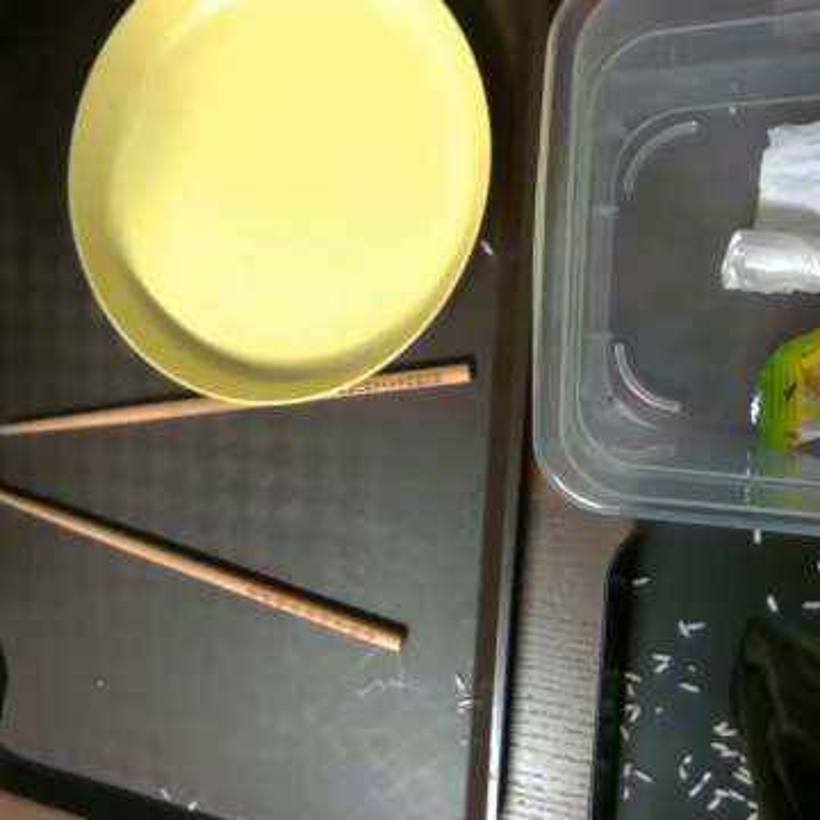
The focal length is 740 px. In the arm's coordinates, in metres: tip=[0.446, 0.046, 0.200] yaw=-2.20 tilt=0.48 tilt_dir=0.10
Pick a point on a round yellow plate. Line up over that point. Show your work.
Round yellow plate: at (281, 140)
Going straight down, the gripper lands at: (531, 461)
Offset right in the picture ≈ -0.105 m
Offset up in the picture ≈ 0.129 m
Picture right, in the arm's axes = (cos(yaw), sin(yaw)) = (cos(-2.20), sin(-2.20)) = (-0.589, -0.808)
Picture up, in the arm's axes = (-sin(yaw), cos(yaw)) = (0.808, -0.589)
Move = offset right * picture right + offset up * picture up = -0.105 * (-0.589, -0.808) + 0.129 * (0.808, -0.589) = (0.166, 0.009) m
New position = tip + move = (0.446, 0.046) + (0.166, 0.009) = (0.612, 0.055) m
Distance to move = sqrt(0.166^2 + 0.009^2) = 0.166 m
Already lined up (within 0.02 m)? 0.166 >= 0.02, so no
